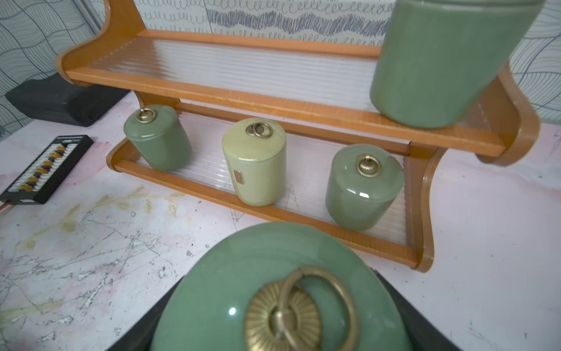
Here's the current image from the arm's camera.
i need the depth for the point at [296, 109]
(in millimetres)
Maybe 178 millimetres.
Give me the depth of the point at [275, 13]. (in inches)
Somewhere near 16 inches.
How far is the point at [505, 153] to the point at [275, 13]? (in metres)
roughly 0.45 metres
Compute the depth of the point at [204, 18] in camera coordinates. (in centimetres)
47 centimetres.
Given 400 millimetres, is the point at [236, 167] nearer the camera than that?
yes
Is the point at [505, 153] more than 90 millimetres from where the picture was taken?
yes
